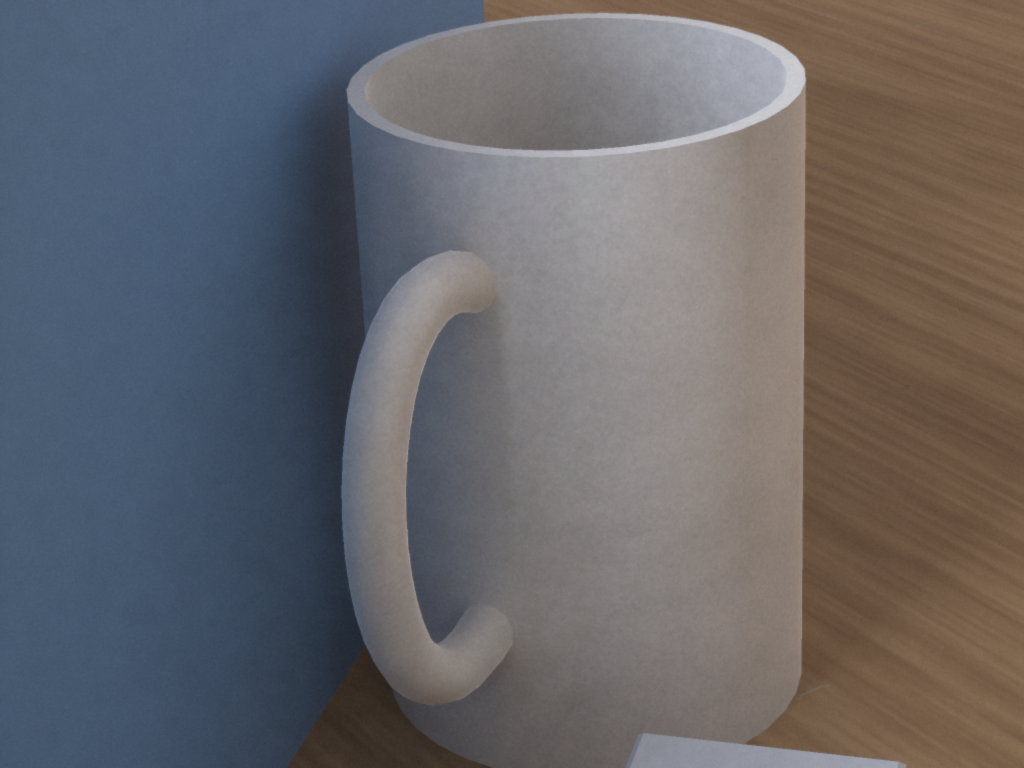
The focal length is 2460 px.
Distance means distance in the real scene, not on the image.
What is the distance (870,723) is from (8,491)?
0.593ft

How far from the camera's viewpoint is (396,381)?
37.2cm

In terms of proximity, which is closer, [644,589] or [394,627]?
[394,627]

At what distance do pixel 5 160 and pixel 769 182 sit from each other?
0.439 ft

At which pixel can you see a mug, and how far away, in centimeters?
(579, 384), 39.6 centimeters

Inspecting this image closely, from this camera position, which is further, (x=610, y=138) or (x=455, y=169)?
(x=610, y=138)

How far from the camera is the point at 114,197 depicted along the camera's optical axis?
1.145 ft

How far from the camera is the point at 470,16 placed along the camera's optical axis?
50.6 centimetres

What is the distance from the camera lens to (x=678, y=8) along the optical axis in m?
0.850

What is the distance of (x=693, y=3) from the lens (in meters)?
0.855

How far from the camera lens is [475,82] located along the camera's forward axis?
447 millimetres

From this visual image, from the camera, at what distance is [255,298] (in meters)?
0.404

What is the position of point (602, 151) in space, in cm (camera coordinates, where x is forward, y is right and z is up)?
(38.1, 1.4, 3.6)

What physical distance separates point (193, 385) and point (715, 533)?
0.306ft

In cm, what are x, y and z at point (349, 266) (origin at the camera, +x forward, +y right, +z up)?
(44.7, -3.0, 2.1)

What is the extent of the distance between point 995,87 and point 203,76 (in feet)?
1.418

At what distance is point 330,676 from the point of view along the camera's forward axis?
454 millimetres
